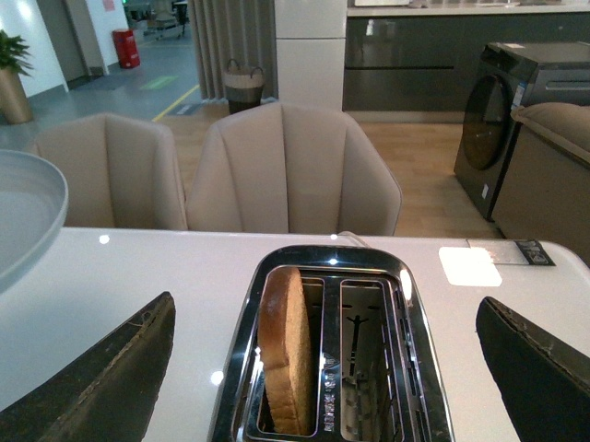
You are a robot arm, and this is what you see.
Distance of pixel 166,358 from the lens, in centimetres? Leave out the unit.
9.4
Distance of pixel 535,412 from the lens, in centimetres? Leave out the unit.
7.9
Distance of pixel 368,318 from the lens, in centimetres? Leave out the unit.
36.2
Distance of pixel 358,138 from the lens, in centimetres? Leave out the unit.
88.5
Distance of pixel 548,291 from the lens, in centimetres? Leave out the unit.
61.0
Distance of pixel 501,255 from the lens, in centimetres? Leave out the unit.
68.2
